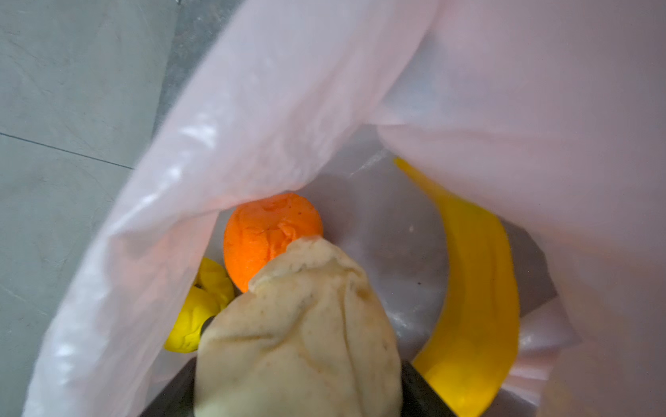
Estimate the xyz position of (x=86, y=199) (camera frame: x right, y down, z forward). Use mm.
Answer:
(-362, -13, 352)

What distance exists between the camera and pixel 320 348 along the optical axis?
0.070m

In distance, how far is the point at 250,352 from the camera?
0.068 meters

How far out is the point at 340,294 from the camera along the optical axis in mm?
78

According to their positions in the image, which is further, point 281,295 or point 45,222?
point 45,222

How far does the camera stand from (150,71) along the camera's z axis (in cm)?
39.9

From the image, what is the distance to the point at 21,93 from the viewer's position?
282 millimetres

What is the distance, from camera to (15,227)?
0.292m

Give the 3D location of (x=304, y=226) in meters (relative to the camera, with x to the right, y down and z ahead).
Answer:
(-0.018, 0.010, 0.157)

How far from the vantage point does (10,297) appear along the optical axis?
0.976ft

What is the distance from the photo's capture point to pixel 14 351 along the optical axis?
308 mm

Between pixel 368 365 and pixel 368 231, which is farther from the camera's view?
pixel 368 231

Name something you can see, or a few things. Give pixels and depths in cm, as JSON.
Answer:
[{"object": "beige lumpy plastic fruit", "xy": [299, 351], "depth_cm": 6.8}, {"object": "glossy orange plastic fruit", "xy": [266, 231], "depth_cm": 14.6}]

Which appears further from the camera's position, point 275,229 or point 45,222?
point 45,222

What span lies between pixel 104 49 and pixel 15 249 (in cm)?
27.6

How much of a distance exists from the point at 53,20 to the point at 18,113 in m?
0.117

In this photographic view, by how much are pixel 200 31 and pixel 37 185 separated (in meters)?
0.281

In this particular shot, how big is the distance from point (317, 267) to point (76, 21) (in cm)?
47.0
